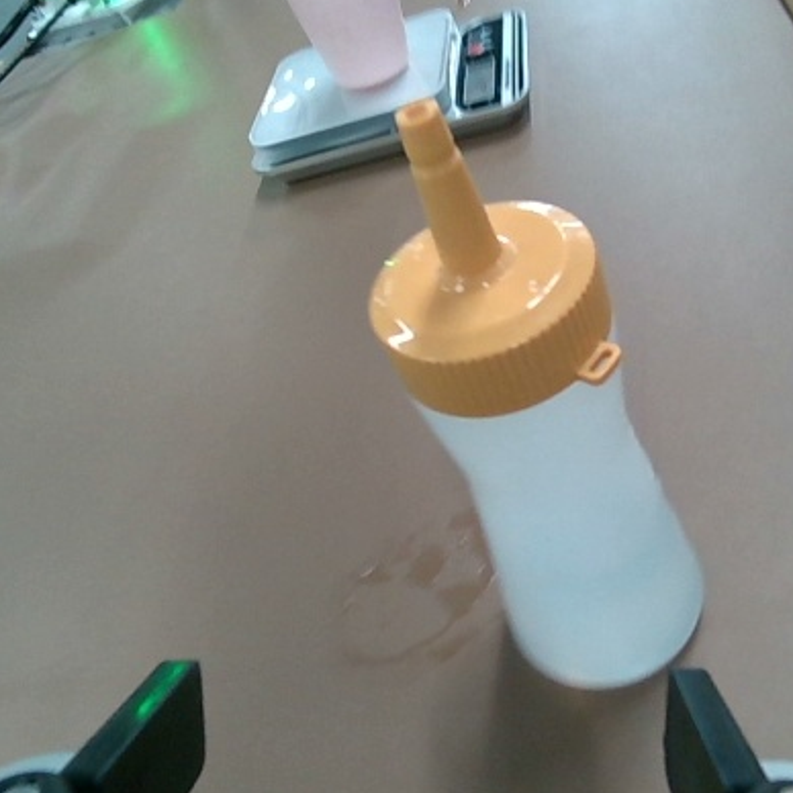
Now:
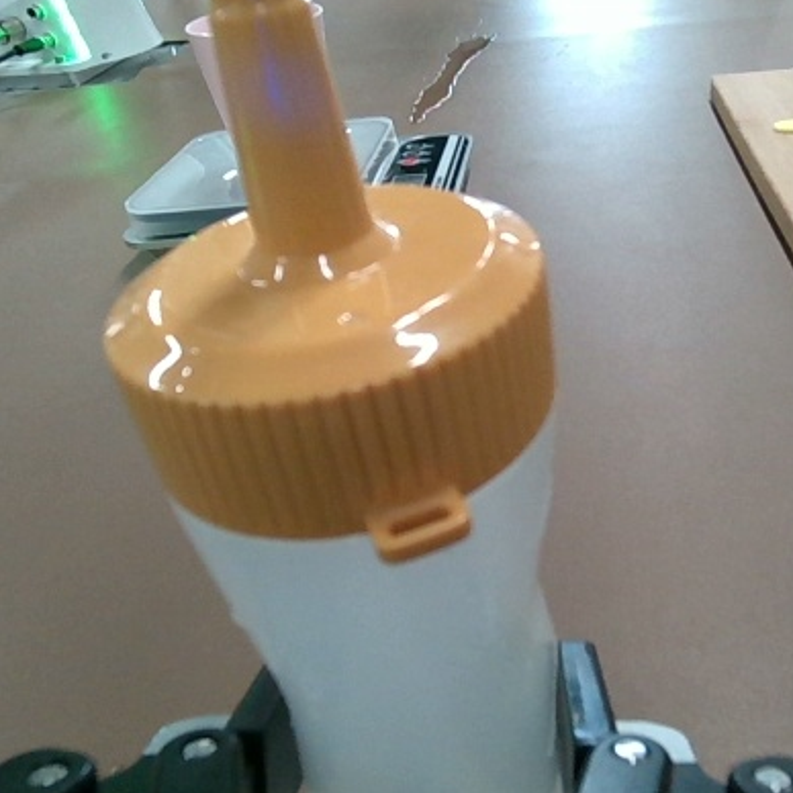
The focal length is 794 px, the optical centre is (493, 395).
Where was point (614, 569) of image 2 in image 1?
[719, 359]
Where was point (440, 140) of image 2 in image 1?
[496, 22]
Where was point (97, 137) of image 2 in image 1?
[175, 75]
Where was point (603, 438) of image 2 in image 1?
[694, 265]
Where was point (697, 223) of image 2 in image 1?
[743, 62]
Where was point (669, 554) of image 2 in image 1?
[759, 342]
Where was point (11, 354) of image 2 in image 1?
[199, 282]
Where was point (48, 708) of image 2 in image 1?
[346, 514]
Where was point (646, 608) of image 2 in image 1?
[748, 381]
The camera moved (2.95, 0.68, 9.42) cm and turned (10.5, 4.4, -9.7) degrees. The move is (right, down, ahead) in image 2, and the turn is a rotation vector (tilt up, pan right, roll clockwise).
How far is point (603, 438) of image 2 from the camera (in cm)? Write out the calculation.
In image 1: (694, 265)
Lens distortion: small
Without the rotation = (694, 265) rotated by (-10.5, -4.4, 9.7) degrees = (635, 442)
Shift in x = 635 - 603 = 32 px
Pixels from centre = 635 - 493 = 142 px
Depth = (focal length · move right - pixels from centre · move ahead) / shift = (794 · 2.95 - 142 · 9.42) / 32 = (2342.3 - 1337.64) / 32 = 1004.66 / 32 = 31.4 cm
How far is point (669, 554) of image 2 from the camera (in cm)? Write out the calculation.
In image 1: (759, 342)
Lens distortion: small
Without the rotation = (759, 342) rotated by (-10.5, -4.4, 9.7) degrees = (688, 527)
Shift in y = 527 - 554 = -27 px
Pixels from centre = 527 - 395 = 132 px
Depth = (focal length · move down - pixels from centre · move ahead) / shift = (794 · 0.68 - 132 · 9.42) / (-27) = (539.92 - 1243.44) / (-27) = -703.52 / (-27) = 26.1 cm
